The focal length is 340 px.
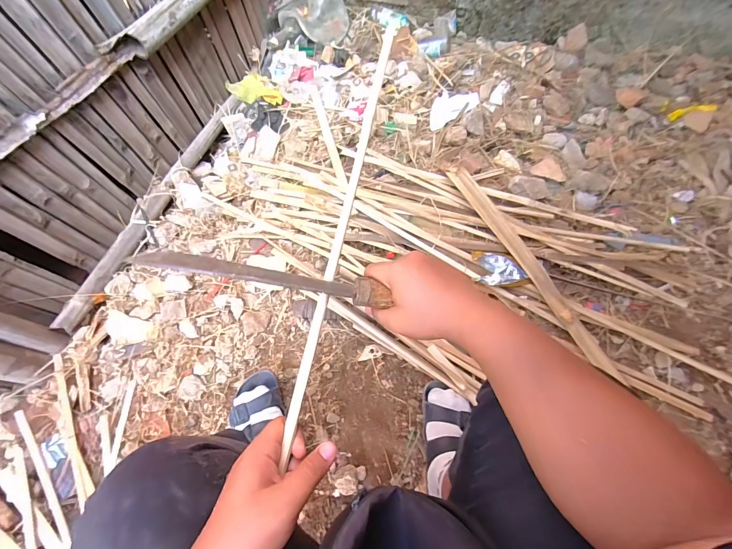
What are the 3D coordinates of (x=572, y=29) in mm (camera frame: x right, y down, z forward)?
(699, -830, 1133)

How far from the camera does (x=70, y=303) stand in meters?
0.76

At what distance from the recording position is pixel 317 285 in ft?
1.13

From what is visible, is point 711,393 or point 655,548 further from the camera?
point 711,393

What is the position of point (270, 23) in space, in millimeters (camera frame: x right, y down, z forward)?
(-350, -925, 1234)

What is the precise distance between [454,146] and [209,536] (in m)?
1.02

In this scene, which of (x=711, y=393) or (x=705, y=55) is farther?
(x=705, y=55)

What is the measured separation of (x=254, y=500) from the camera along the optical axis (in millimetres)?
263

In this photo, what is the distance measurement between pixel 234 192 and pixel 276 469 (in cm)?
86.5

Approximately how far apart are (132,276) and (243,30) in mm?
905

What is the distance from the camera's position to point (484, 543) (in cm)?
31.0

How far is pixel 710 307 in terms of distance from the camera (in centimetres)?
78.9

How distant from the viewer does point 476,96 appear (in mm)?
1059

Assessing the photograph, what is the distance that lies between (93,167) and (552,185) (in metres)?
1.15

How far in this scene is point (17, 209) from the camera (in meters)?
0.67

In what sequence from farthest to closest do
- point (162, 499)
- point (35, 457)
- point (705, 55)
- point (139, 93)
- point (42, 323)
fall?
point (705, 55), point (139, 93), point (42, 323), point (35, 457), point (162, 499)

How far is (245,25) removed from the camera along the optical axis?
3.749 feet

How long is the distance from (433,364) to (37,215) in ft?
2.94

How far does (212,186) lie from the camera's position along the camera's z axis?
3.241 feet

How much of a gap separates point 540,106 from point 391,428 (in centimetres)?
102.9

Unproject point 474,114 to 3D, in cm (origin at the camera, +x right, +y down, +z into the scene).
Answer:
(32.4, -48.0, 100.4)

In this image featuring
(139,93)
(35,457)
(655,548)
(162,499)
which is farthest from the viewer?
(139,93)

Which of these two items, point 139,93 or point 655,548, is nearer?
point 655,548
